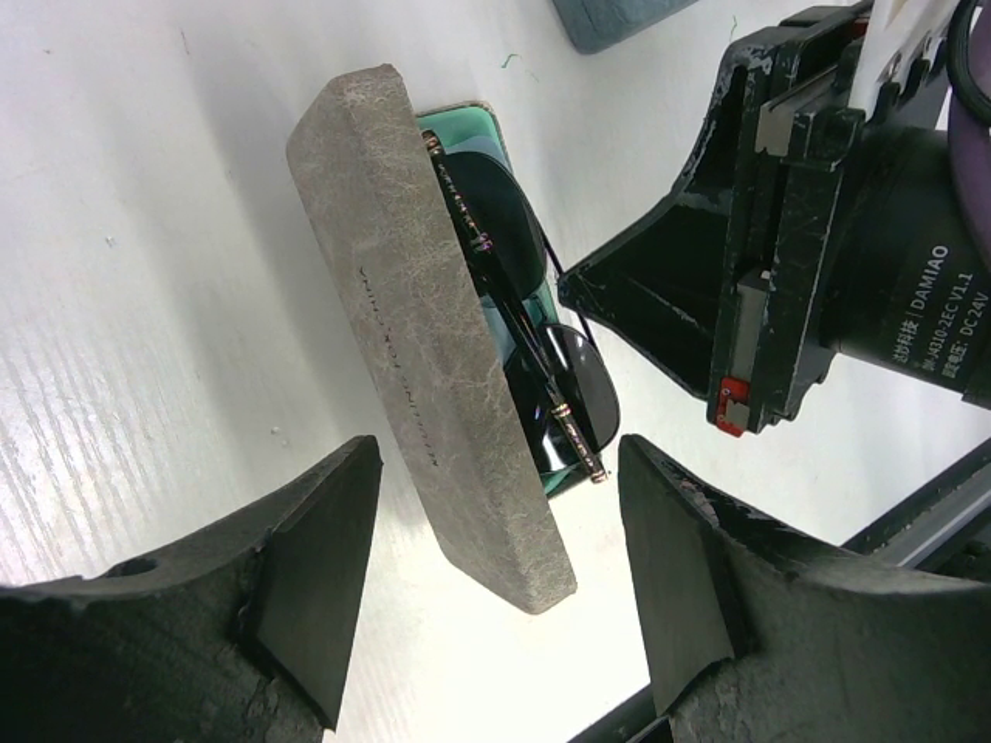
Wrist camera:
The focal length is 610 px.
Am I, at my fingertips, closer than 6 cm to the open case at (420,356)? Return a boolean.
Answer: True
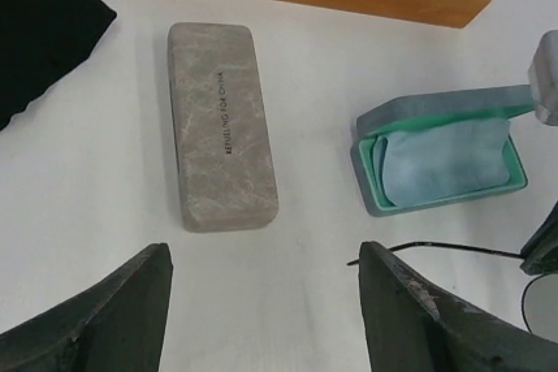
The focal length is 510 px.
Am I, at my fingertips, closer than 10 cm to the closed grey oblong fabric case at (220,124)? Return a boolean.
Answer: False
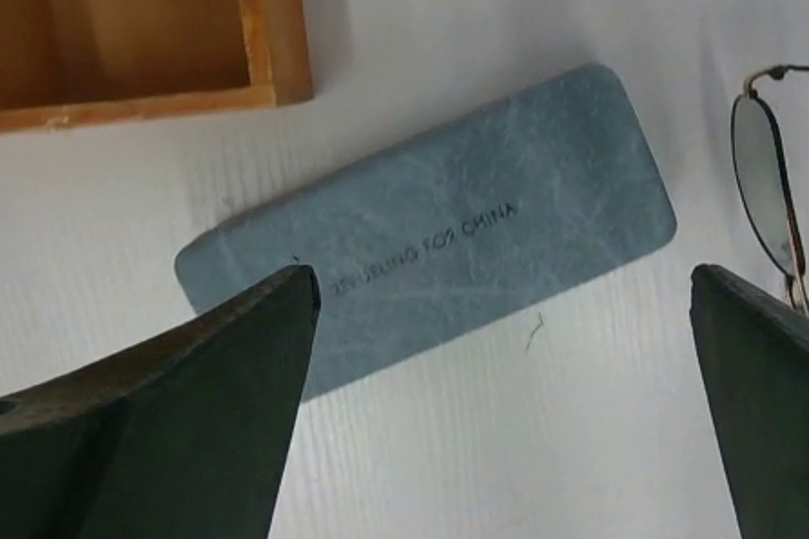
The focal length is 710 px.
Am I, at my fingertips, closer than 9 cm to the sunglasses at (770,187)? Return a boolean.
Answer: False
